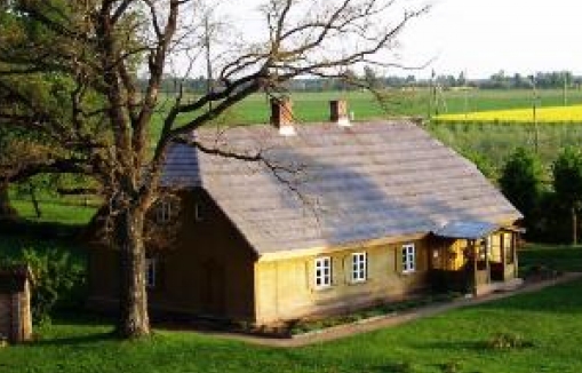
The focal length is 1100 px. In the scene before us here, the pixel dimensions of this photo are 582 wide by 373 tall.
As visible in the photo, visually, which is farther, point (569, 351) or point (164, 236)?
point (164, 236)

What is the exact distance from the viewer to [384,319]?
105 feet

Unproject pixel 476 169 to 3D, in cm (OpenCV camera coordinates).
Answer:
(689, -62, 4083)

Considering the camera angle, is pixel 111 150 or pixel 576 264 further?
pixel 576 264

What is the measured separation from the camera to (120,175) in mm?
27439

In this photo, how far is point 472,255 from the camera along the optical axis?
36032 mm

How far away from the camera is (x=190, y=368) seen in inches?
1002

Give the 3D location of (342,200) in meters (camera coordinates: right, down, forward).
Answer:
(1.63, 0.45, 34.70)

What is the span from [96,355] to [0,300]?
3372mm

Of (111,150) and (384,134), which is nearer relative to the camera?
(111,150)

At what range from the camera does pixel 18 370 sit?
2525 centimetres

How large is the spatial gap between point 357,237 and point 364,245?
448mm

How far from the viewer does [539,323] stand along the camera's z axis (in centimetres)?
3069

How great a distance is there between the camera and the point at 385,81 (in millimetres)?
26870

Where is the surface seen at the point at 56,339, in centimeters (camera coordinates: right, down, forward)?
(-607, 395, 2840)

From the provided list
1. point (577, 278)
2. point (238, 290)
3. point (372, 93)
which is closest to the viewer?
point (372, 93)

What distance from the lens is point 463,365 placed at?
2579cm

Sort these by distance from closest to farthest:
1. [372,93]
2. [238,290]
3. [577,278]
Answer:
[372,93] → [238,290] → [577,278]

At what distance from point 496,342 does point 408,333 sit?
269 cm

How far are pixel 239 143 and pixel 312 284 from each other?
5119 mm

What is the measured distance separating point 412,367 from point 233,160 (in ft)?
35.0

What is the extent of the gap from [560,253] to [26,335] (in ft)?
78.4

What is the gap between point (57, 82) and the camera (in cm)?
3966
